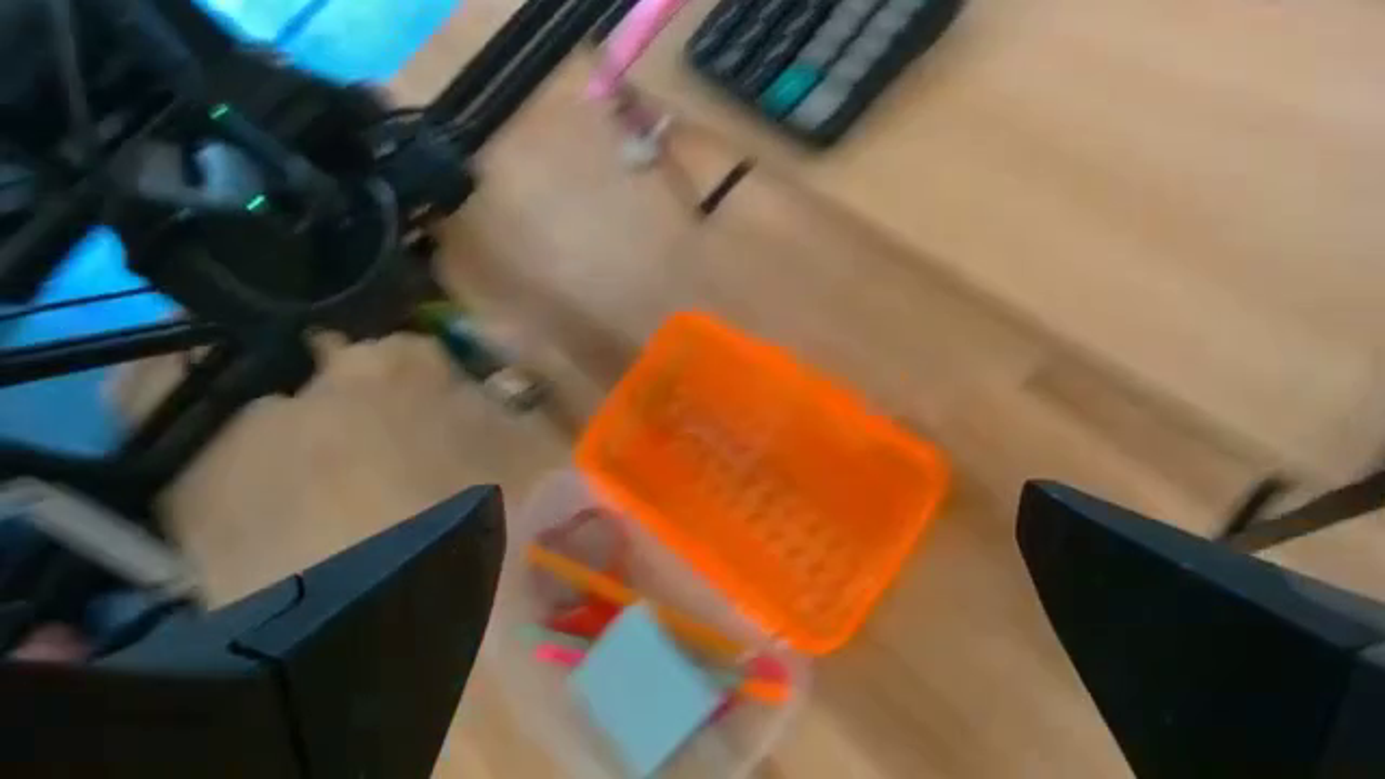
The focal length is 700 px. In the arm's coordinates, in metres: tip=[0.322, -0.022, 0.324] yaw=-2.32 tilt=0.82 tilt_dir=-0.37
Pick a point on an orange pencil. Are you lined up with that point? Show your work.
Orange pencil: pixel (628, 606)
Spot straight below the gripper: (943, 634)
Offset right in the image ≈ -0.183 m
Offset up in the image ≈ 0.017 m
Image right, in the arm's axes = (cos(yaw), sin(yaw)) = (cos(-2.32), sin(-2.32)) = (-0.681, -0.732)
Image up, in the arm's axes = (-sin(yaw), cos(yaw)) = (0.732, -0.681)
Move = offset right × image right + offset up × image up = -0.183 × (-0.681, -0.732) + 0.017 × (0.732, -0.681) = (0.137, 0.122) m
New position = tip + move = (0.322, -0.022) + (0.137, 0.122) = (0.459, 0.100) m
Length of the move = √(0.137² + 0.122²) = 0.183 m
Lined up (within 0.02 m)? 0.183 ≥ 0.02, so no
